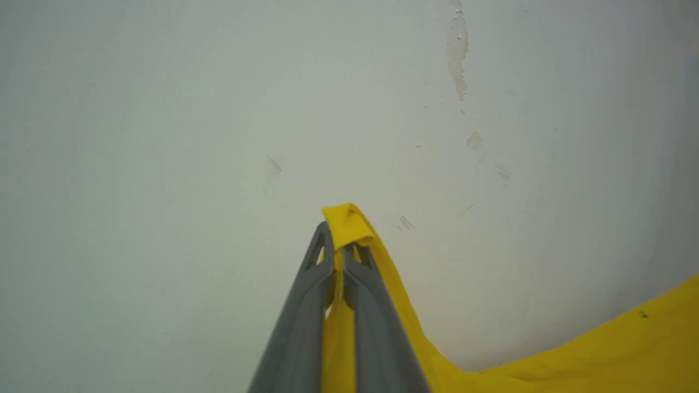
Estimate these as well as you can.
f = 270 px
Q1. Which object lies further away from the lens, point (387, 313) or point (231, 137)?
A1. That's point (231, 137).

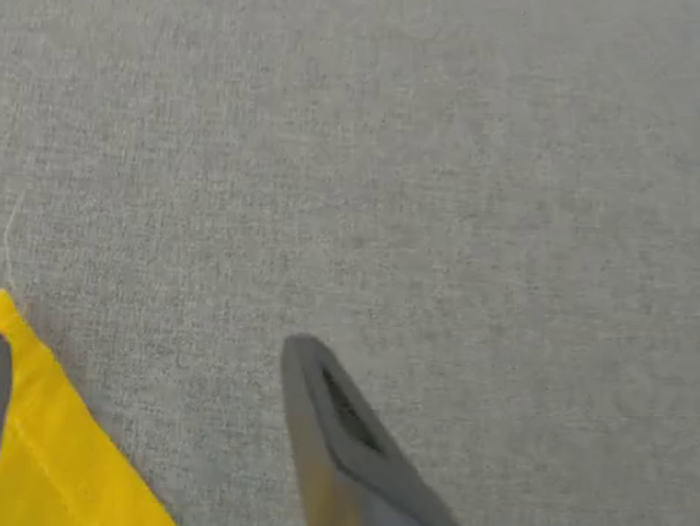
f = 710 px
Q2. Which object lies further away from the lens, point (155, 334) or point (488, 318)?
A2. That's point (488, 318).

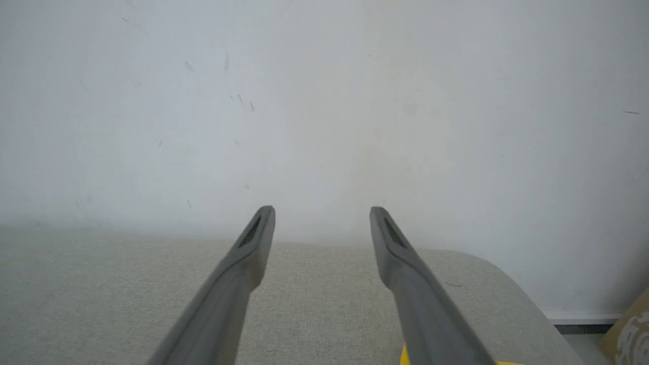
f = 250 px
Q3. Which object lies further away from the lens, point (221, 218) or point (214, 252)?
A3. That's point (221, 218).

